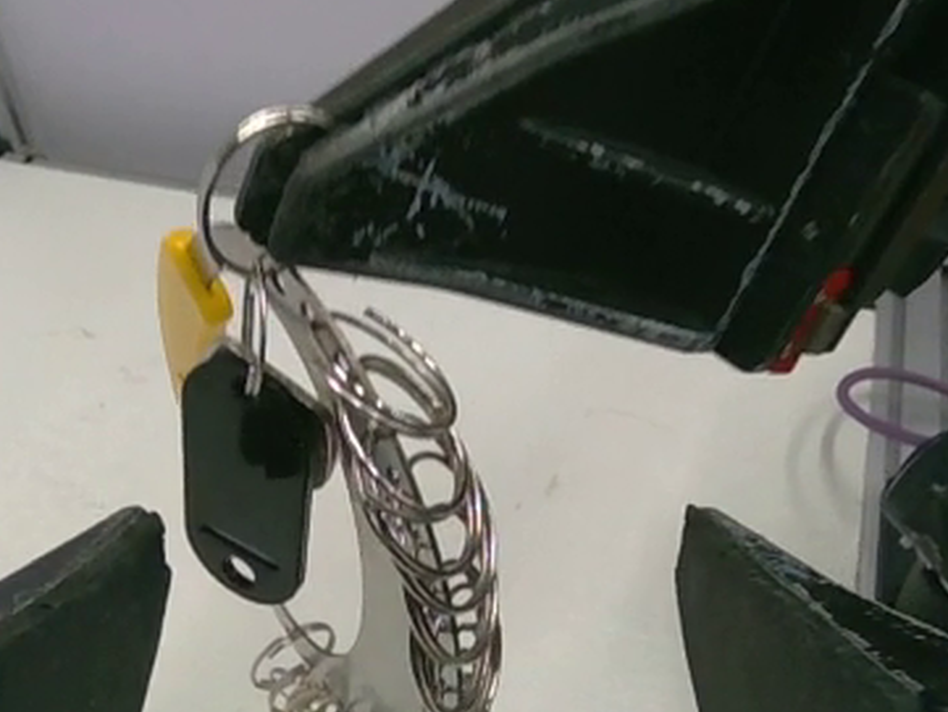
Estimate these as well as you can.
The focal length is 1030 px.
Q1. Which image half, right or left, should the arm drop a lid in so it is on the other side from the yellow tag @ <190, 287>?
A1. right

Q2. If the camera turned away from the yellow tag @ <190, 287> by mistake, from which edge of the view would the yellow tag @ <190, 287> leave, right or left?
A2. left

